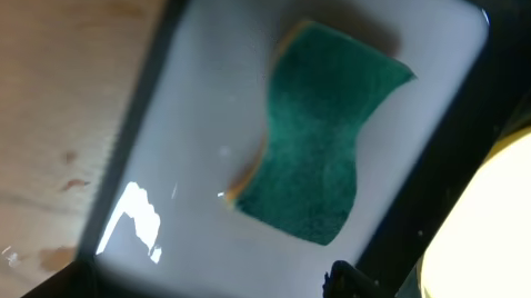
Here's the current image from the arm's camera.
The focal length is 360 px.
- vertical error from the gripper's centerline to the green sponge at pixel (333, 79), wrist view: up 2.3 cm
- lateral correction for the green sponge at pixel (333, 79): right
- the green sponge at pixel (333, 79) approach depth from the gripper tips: 11.5 cm
